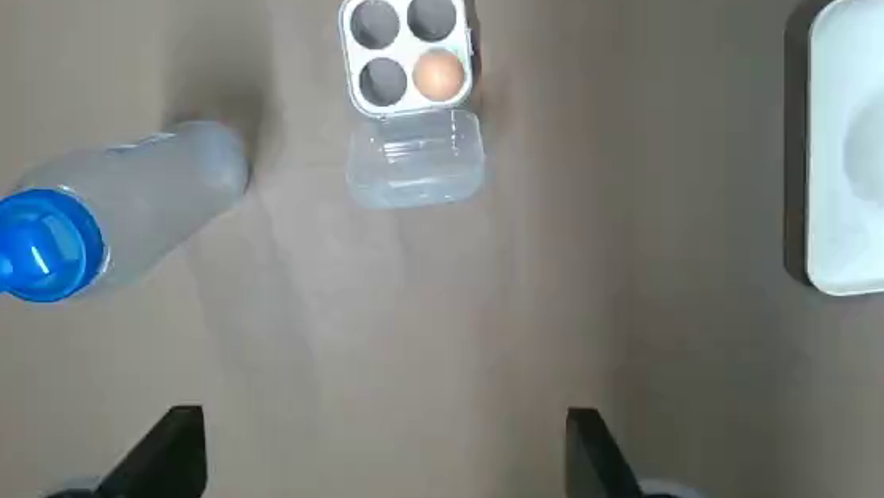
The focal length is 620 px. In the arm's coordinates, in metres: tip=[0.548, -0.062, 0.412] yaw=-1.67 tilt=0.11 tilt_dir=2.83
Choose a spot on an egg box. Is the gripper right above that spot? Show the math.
Egg box: at (407, 50)
Going straight down, the gripper lands at: (426, 195)
Gap right in the picture ~ -0.018 m
Gap up in the picture ~ 0.103 m
Picture right, in the arm's axes = (cos(yaw), sin(yaw)) = (cos(-1.67), sin(-1.67)) = (-0.099, -0.995)
Picture up, in the arm's axes = (-sin(yaw), cos(yaw)) = (0.995, -0.099)
Move = gap right * picture right + gap up * picture up = -0.018 * (-0.099, -0.995) + 0.103 * (0.995, -0.099) = (0.104, 0.008) m
New position = tip + move = (0.548, -0.062) + (0.104, 0.008) = (0.652, -0.054) m
Distance to move = sqrt(0.104**2 + 0.008**2) = 0.104 m
Lined up (within 0.02 m)? 0.104 >= 0.02, so no
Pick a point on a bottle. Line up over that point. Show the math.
Bottle: at (100, 218)
Going straight down, the gripper lands at: (426, 195)
Gap right in the picture ~ -0.178 m
Gap up in the picture ~ 0.006 m (measured in the arm's xy plane; from this camera angle, the point appears below the landing spot)
Picture right, in the arm's axes = (cos(yaw), sin(yaw)) = (cos(-1.67), sin(-1.67)) = (-0.099, -0.995)
Picture up, in the arm's axes = (-sin(yaw), cos(yaw)) = (0.995, -0.099)
Move = gap right * picture right + gap up * picture up = -0.178 * (-0.099, -0.995) + 0.006 * (0.995, -0.099) = (0.024, 0.177) m
New position = tip + move = (0.548, -0.062) + (0.024, 0.177) = (0.572, 0.115) m
Distance to move = sqrt(0.024**2 + 0.177**2) = 0.179 m
Lined up already (within 0.02 m)? 0.179 >= 0.02, so no
